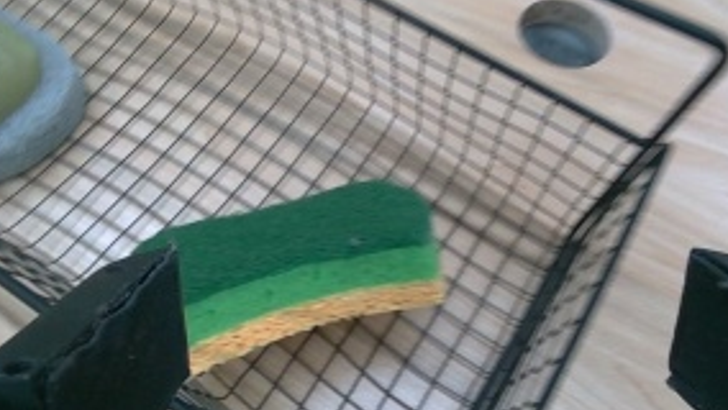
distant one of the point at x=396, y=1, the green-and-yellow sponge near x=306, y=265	the point at x=396, y=1
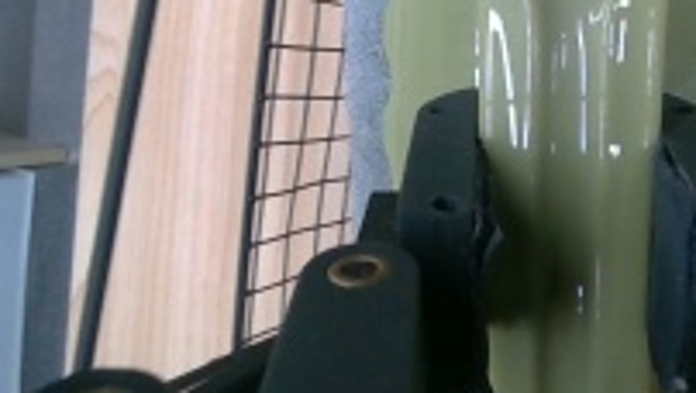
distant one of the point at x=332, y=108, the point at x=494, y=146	the point at x=332, y=108
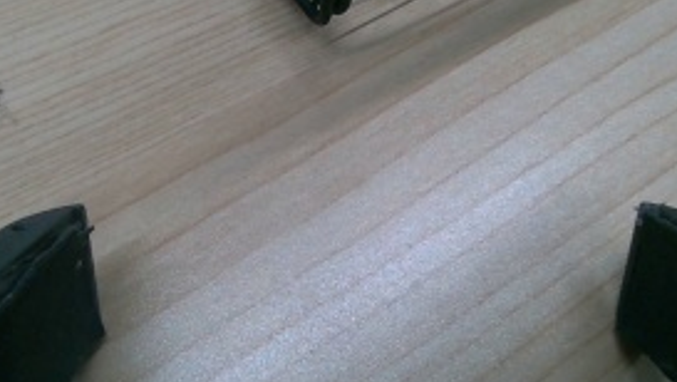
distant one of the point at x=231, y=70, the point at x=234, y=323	the point at x=231, y=70
